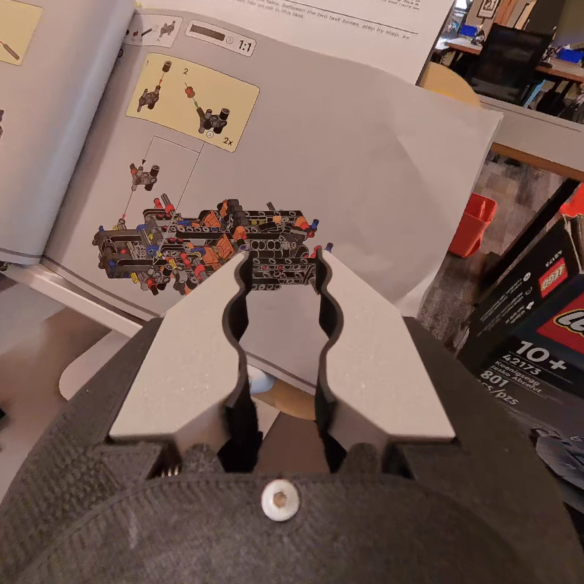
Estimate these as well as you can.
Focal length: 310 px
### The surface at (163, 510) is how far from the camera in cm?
approx. 4.9 centimeters

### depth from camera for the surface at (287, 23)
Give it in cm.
approx. 20.3 centimeters

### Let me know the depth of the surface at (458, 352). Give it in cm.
approx. 28.2 centimeters

